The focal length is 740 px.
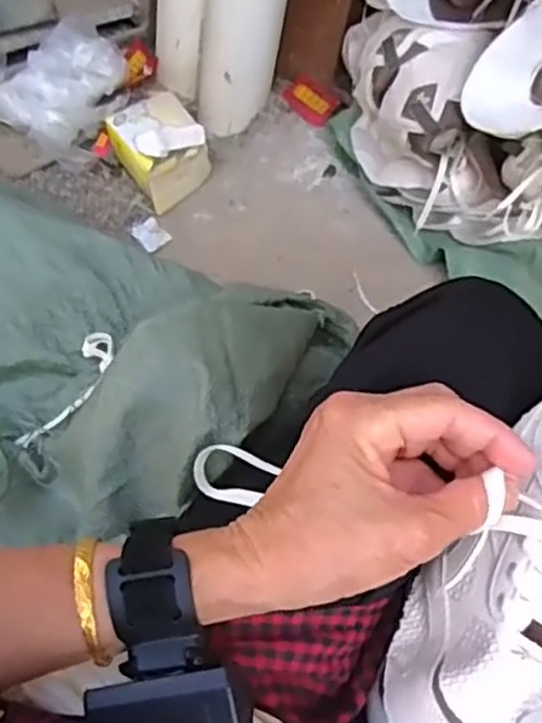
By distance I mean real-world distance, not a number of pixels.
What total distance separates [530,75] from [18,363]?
598 millimetres

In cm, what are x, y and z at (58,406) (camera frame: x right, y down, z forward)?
(-22.6, 4.8, 76.5)

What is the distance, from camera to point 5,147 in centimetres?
114.8

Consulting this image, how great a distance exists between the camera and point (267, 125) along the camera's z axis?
116.3cm

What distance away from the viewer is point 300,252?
3.397 ft

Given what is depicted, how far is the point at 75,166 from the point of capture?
1.126 m

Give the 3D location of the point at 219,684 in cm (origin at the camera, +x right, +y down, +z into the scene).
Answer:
(-2.1, 13.5, 29.6)

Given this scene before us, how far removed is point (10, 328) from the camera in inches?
30.10

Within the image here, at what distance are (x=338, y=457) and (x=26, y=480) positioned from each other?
47.4cm

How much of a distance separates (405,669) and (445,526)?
0.315 feet

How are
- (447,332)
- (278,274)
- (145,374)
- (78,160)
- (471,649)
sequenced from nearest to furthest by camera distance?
(471,649), (447,332), (145,374), (278,274), (78,160)

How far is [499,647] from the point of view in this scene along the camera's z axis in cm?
33.5

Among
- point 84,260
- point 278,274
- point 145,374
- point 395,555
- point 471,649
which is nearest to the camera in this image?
point 395,555

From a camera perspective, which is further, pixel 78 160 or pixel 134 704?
pixel 78 160

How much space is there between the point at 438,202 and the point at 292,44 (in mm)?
371

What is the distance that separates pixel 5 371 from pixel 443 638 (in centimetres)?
58.0

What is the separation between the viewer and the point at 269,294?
0.753 meters

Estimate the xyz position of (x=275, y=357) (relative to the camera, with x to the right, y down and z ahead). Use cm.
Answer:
(0.3, -0.2, 65.8)

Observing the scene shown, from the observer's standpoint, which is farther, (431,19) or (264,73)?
(264,73)

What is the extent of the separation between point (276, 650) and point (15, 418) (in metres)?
0.508

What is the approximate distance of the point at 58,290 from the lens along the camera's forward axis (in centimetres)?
77.9

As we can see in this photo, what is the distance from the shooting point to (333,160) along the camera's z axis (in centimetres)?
110.5

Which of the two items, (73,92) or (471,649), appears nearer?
(471,649)
